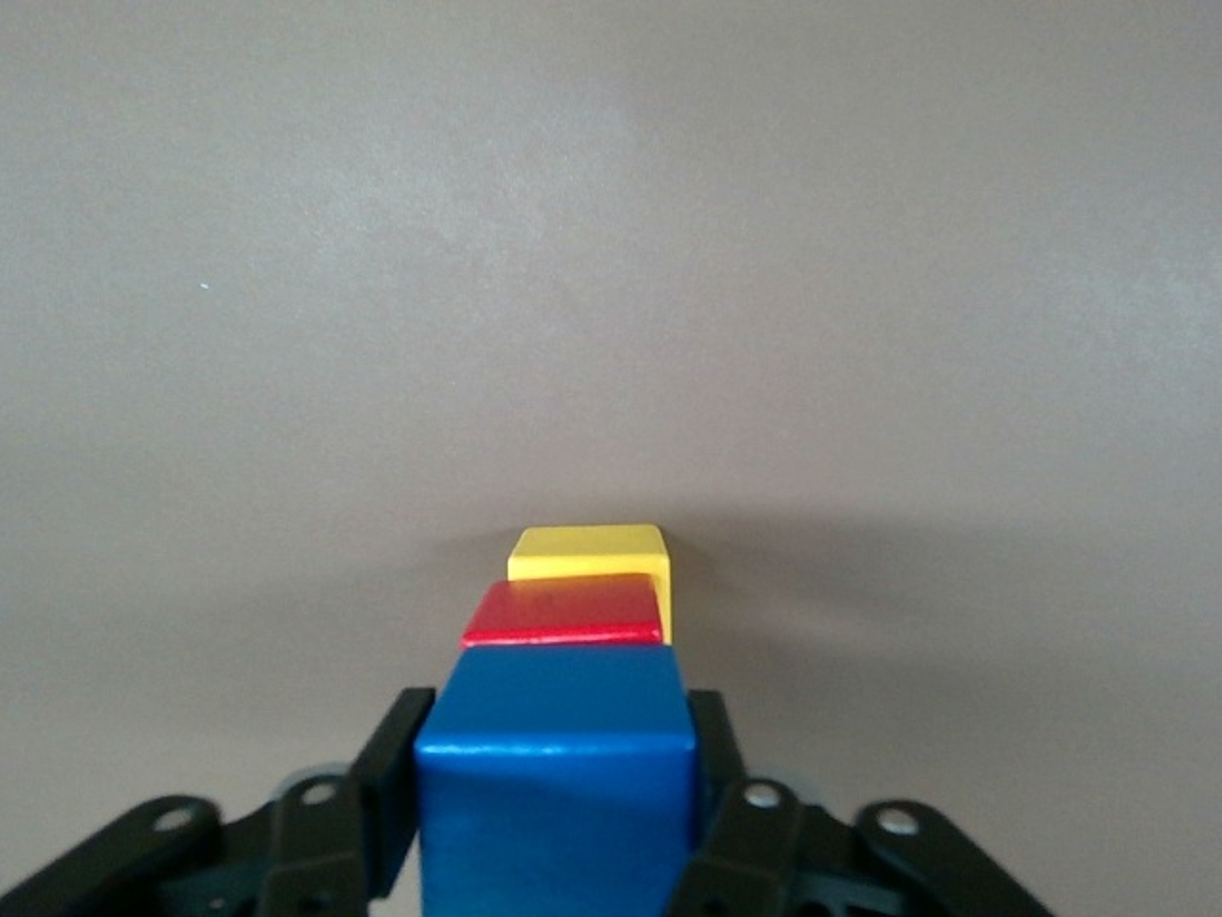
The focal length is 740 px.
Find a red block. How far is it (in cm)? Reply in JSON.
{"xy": [575, 610], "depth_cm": 19.2}
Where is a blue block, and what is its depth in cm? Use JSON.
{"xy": [554, 749], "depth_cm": 13.0}
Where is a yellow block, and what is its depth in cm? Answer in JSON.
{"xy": [548, 553], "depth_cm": 23.2}
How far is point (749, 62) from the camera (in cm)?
25.5
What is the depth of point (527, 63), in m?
0.255
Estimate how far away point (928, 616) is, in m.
0.279
